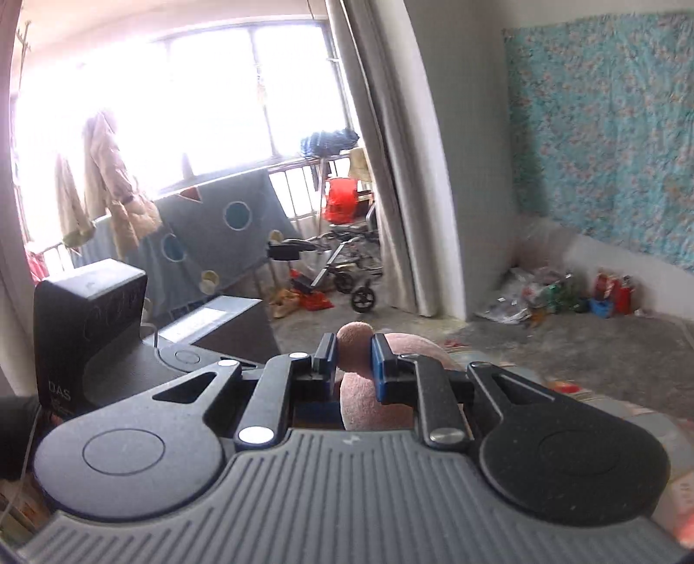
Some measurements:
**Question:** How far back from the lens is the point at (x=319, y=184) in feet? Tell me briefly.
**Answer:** It's roughly 9.3 ft from the lens.

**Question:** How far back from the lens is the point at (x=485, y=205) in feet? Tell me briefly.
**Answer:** It's roughly 5.5 ft from the lens.

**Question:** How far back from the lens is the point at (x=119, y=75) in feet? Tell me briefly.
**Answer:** It's roughly 6.3 ft from the lens.

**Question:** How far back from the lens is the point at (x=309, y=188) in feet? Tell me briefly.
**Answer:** It's roughly 9.8 ft from the lens.

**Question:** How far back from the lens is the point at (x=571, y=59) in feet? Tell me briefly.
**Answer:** It's roughly 3.8 ft from the lens.

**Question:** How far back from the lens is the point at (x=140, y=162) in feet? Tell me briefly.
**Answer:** It's roughly 7.4 ft from the lens.

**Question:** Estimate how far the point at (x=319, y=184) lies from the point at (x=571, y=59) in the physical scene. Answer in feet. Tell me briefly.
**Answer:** Close to 7.4 ft.

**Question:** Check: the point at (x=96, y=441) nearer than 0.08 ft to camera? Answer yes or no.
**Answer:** No

